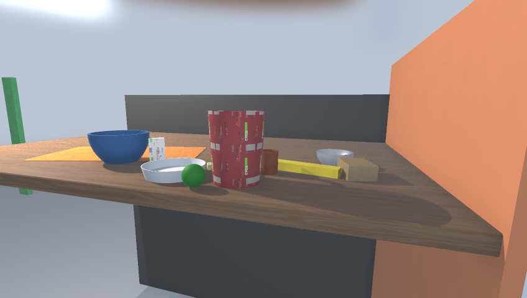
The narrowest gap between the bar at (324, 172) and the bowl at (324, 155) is 38 millimeters.
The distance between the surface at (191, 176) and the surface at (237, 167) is 75 millimeters.
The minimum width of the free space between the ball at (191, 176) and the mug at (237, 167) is 14 millimeters.
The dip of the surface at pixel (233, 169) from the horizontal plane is 87°.
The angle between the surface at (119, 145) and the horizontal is 77°.
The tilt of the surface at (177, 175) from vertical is 14°.
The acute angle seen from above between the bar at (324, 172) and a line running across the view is 30°.
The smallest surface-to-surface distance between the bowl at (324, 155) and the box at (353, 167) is 6 millimeters.
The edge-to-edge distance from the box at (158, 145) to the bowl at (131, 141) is 6 millimeters.
